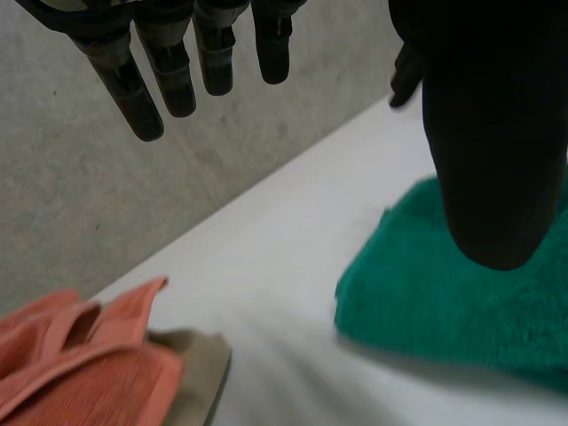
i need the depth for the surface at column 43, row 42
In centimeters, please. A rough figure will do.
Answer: 54 cm.
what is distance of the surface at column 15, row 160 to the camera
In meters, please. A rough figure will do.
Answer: 0.54 m or so.
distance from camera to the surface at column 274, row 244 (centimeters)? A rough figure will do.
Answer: I'd say 46 cm.
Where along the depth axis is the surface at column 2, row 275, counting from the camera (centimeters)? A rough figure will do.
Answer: It's 55 cm away.
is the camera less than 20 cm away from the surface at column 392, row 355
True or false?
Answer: false
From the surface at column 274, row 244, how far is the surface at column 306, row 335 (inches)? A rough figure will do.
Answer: Around 7 in, point to point.
